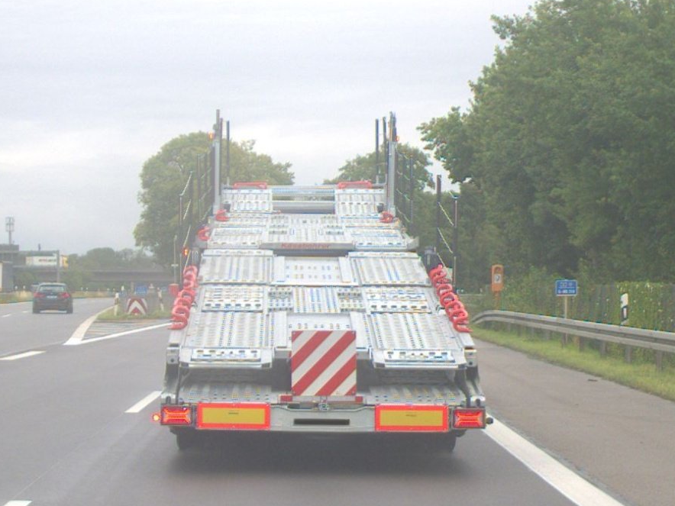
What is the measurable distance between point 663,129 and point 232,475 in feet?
148

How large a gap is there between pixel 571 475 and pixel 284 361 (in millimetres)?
2389

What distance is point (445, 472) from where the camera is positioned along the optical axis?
19626 millimetres

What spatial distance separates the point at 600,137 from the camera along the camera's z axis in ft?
257

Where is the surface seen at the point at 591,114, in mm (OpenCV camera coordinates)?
(7483, -4061, 77586)

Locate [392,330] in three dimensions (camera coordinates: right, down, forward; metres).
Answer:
(0.41, 0.57, 19.45)

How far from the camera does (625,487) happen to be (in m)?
19.0

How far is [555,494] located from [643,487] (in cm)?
116

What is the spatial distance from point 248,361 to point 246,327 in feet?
5.19

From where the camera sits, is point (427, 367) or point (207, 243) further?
point (207, 243)

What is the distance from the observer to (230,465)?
19.7 m

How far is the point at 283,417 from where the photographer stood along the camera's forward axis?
19.5m

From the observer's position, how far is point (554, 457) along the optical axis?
21793 millimetres

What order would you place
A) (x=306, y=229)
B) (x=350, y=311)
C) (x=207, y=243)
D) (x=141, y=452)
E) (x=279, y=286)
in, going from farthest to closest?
(x=306, y=229) → (x=207, y=243) → (x=279, y=286) → (x=350, y=311) → (x=141, y=452)

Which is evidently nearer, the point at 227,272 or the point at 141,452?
the point at 141,452

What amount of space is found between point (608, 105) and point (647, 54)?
1753mm

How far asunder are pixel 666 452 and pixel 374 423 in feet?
13.9

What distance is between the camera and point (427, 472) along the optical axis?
19647 mm

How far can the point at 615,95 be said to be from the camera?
7076cm

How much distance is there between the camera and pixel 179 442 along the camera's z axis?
63.1ft

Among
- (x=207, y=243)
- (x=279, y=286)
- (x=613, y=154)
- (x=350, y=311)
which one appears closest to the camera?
(x=350, y=311)

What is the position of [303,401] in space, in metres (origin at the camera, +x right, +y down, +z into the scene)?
(-0.25, 1.12, 19.75)

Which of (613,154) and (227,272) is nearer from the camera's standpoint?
(227,272)
